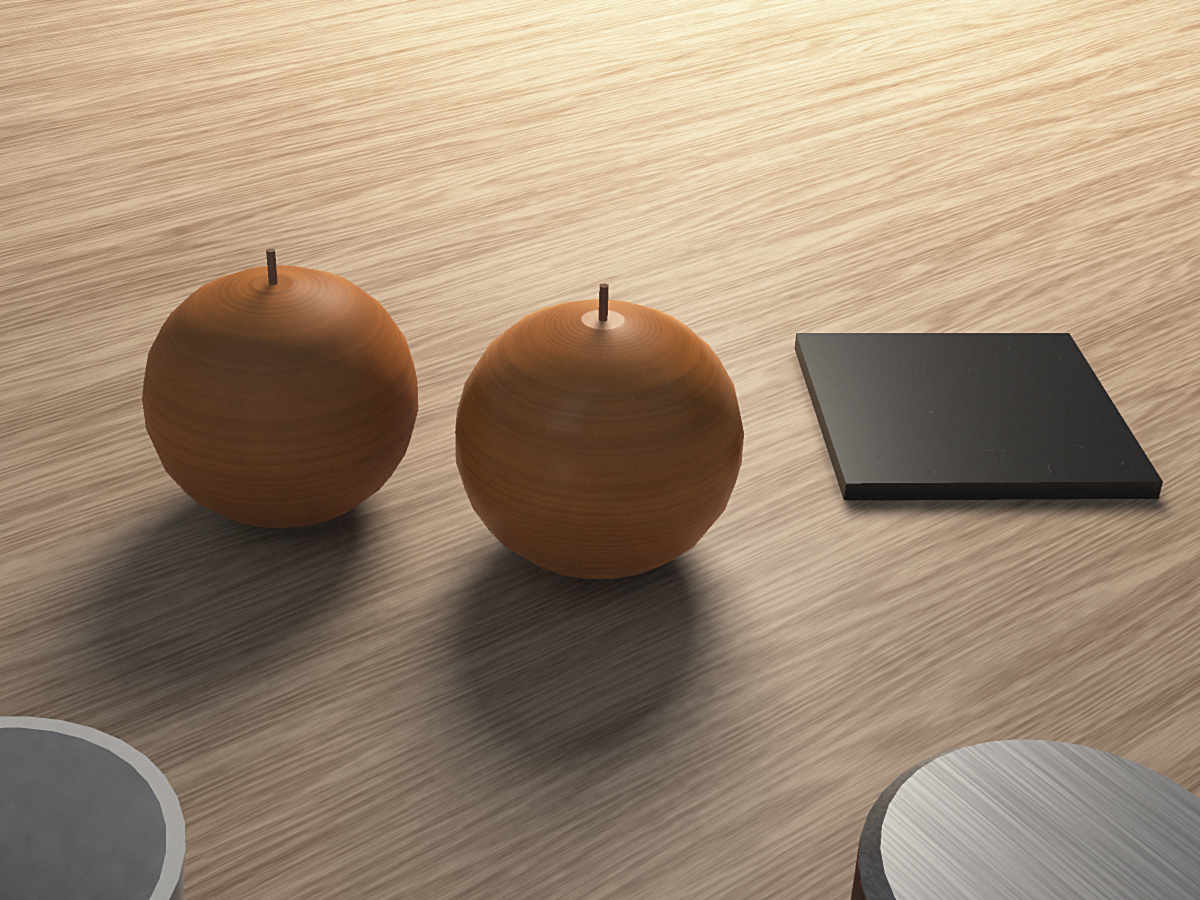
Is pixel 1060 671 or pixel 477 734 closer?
pixel 477 734

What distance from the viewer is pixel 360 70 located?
0.84 metres

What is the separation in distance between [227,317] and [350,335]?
0.03 metres

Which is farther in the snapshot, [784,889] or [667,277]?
[667,277]

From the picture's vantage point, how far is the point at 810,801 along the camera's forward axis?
15.90 inches

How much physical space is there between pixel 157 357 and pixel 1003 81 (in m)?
0.54

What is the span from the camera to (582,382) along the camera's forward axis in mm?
436

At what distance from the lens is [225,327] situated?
45.8cm

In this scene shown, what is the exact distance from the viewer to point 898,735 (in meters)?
0.42

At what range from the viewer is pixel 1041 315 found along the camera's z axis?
63.1cm

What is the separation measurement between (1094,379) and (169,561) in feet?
1.03

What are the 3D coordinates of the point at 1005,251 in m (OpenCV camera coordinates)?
(0.164, -0.081, 0.679)

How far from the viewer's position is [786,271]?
65.7 cm

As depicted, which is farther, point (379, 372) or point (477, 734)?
point (379, 372)

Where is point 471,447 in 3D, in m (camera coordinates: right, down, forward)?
(-0.035, -0.001, 0.452)

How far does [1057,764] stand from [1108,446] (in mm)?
196

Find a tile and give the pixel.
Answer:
(969, 418)

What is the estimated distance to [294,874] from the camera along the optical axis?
37.9cm
